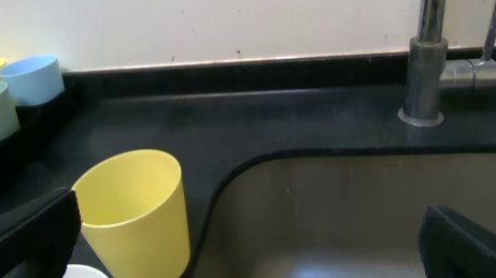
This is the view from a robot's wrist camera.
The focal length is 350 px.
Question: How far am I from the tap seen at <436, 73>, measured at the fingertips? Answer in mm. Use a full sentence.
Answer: The distance from the fingertips to the tap seen at <436, 73> is 335mm.

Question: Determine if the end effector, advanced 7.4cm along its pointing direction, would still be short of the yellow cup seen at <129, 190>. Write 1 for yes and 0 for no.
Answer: 1

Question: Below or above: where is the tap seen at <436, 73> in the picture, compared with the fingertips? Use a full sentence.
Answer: The tap seen at <436, 73> appears above the fingertips in the picture.

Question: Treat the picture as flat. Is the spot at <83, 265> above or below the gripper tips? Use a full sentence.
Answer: In the picture, the spot at <83, 265> is below the gripper tips.

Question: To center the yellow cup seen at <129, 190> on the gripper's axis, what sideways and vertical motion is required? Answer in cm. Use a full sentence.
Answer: The sideways and vertical offset from the gripper's axis to the yellow cup seen at <129, 190> is 9.3cm to the left and 11.8cm down.

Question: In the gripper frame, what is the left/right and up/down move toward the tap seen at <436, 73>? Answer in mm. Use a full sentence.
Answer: To center the tap seen at <436, 73> on the tool axis, the gripper moves 190mm to the right and 82mm down.

